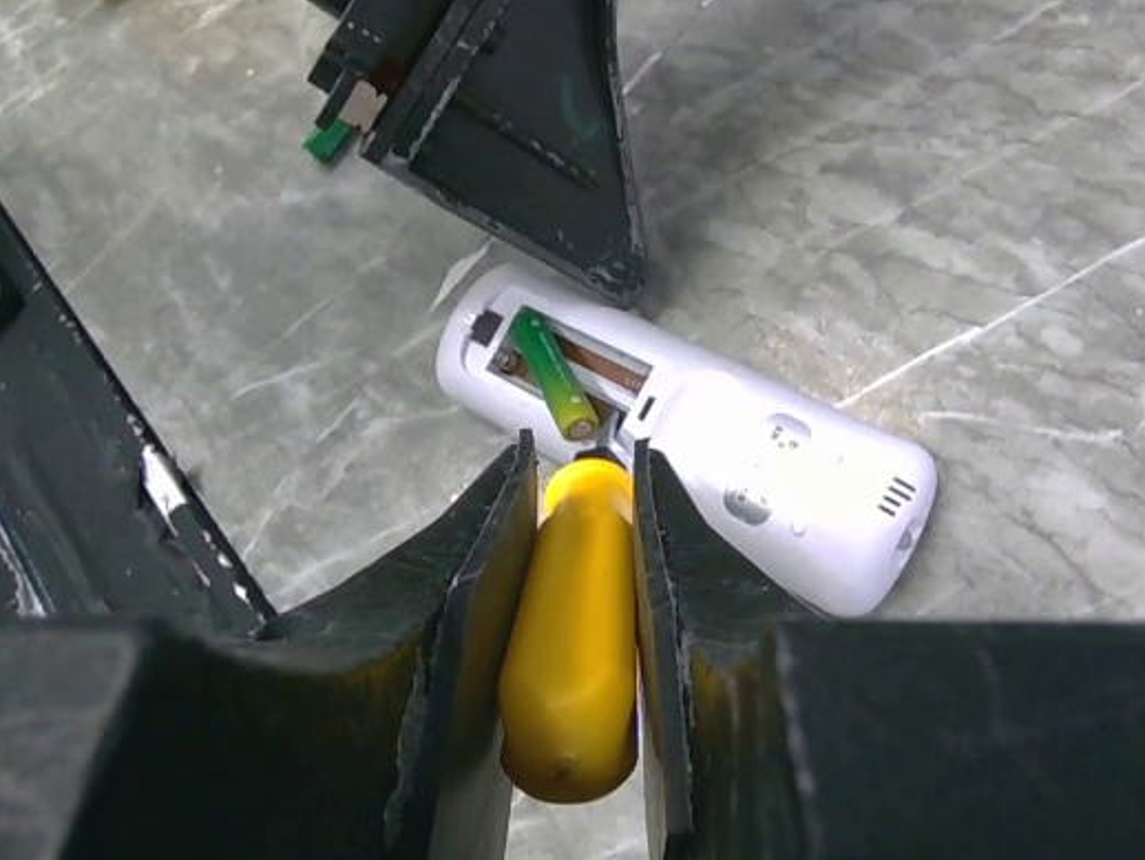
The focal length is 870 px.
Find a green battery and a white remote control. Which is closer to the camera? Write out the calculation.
Green battery: at (533, 337), depth ≈ 24.2 cm
White remote control: at (823, 498), depth ≈ 20.5 cm
Compare the depths: 20.5 < 24.2
Closer to the camera: white remote control
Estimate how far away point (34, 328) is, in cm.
34.5
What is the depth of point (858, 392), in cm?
22.8
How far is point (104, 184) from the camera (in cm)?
36.1
